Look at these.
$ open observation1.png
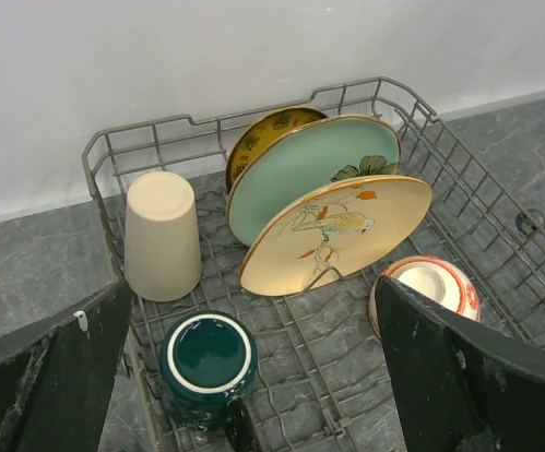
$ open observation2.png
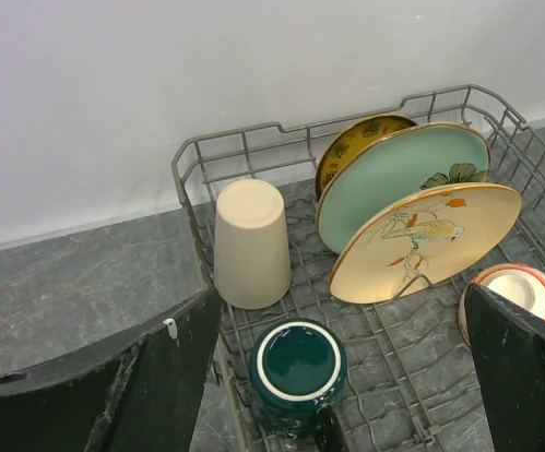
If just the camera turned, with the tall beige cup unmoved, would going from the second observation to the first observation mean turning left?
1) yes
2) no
2
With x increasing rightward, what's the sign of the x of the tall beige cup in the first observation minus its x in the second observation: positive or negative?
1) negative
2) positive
1
